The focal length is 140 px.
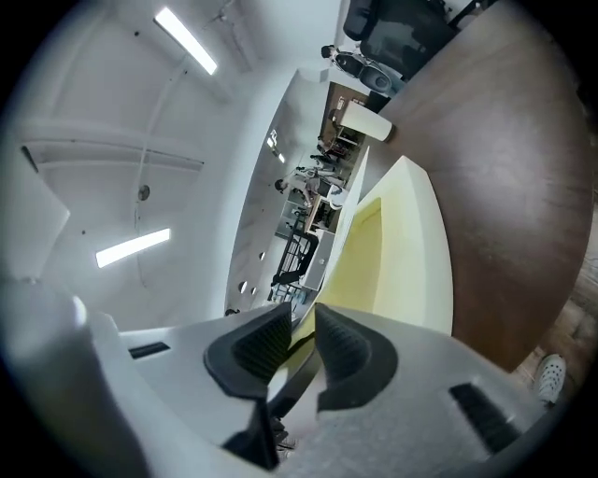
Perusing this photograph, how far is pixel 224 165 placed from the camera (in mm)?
2560

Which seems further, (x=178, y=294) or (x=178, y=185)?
(x=178, y=294)

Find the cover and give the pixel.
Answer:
[412, 243]

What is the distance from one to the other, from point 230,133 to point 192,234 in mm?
2494

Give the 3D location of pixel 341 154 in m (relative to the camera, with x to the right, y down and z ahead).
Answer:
(1.486, -2.895, 4.590)

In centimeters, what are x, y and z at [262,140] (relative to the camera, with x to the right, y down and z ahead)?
(-74.7, -183.3, 239.7)

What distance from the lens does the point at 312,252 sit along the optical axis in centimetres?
57.6

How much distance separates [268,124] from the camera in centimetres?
229.8

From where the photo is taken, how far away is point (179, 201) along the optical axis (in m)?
2.598

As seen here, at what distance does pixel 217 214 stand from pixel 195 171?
3.518ft

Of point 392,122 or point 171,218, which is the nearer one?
point 392,122

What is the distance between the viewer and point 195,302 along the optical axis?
345.0 centimetres

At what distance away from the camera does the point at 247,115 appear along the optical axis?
2.248 metres

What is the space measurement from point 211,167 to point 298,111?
3.070m

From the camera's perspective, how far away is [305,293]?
29.26 inches

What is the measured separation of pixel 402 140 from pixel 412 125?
0.155ft

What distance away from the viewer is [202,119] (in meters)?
1.941

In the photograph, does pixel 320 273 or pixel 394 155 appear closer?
pixel 394 155
